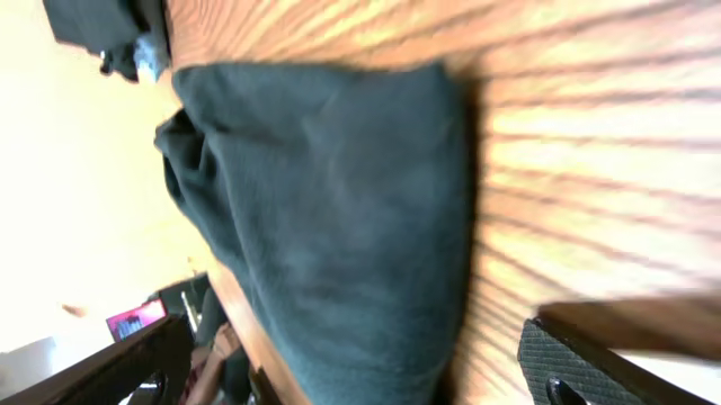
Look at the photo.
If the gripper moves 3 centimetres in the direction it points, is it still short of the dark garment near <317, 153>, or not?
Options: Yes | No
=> Yes
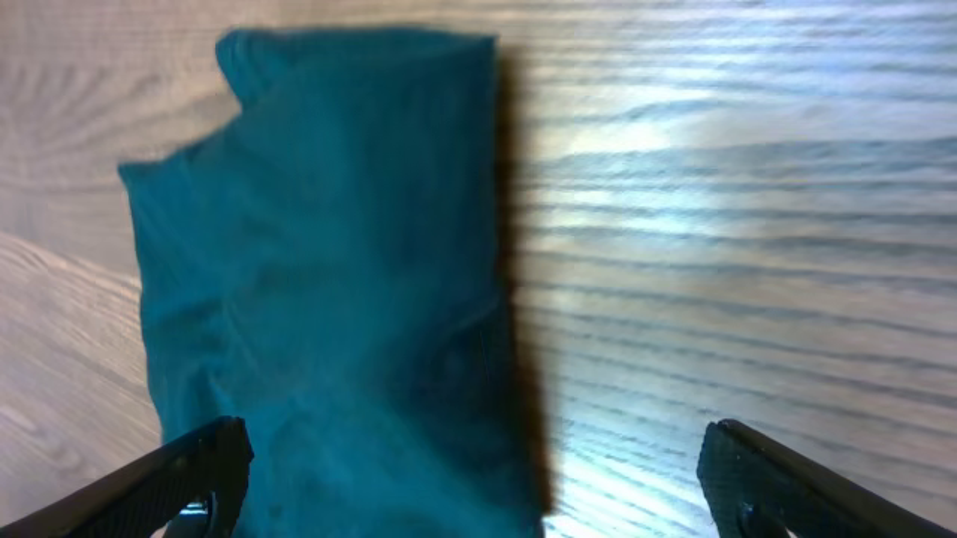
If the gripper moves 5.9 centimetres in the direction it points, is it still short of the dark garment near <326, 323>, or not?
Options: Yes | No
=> No
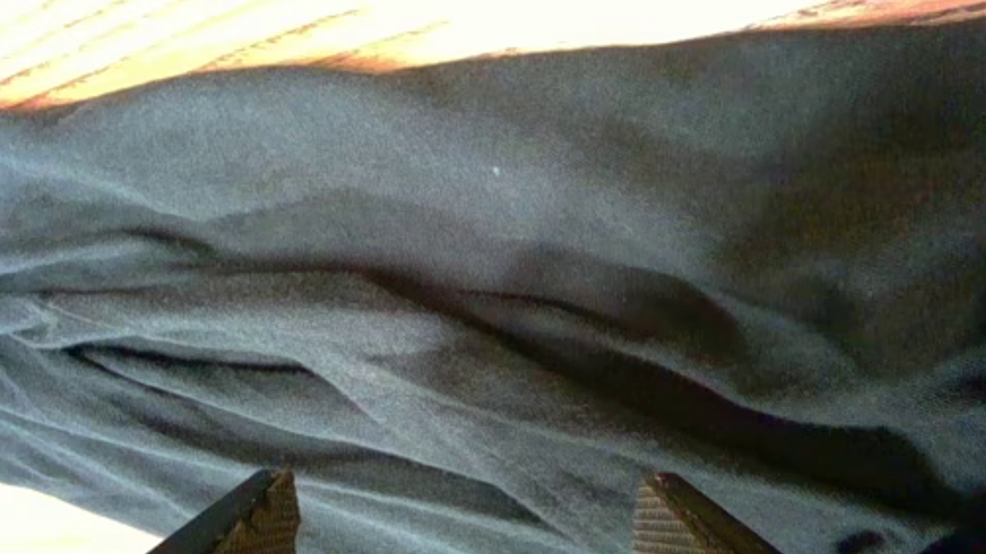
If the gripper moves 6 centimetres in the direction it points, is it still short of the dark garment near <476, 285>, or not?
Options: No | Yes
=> No
